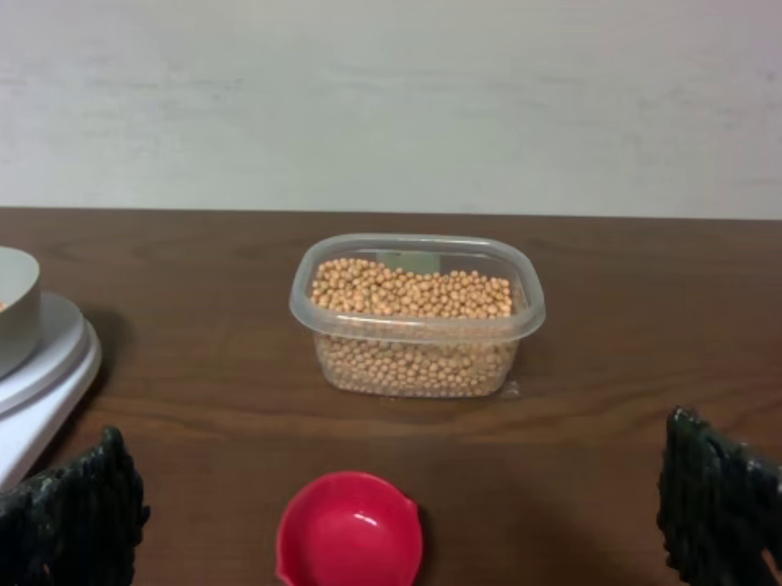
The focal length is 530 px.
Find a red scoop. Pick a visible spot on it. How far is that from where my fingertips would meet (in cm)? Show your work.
Where the fingertips would meet: at (386, 484), depth: about 9.5 cm
Red scoop: at (349, 529), depth: about 25.6 cm
Forward = object depth - fingertip depth = 25.6 - 9.5 = 16.1 cm
Right of the fingertips: about -1.8 cm
Down from the fingertips: about 8.2 cm
Straight-line distance = sqrt(forward^2 + right^2 + down^2) = sqrt(16.1^2 + (-1.8)^2 + 8.2^2) = 18.2 cm
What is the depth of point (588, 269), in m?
0.515
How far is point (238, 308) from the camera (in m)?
0.446
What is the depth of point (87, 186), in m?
0.607
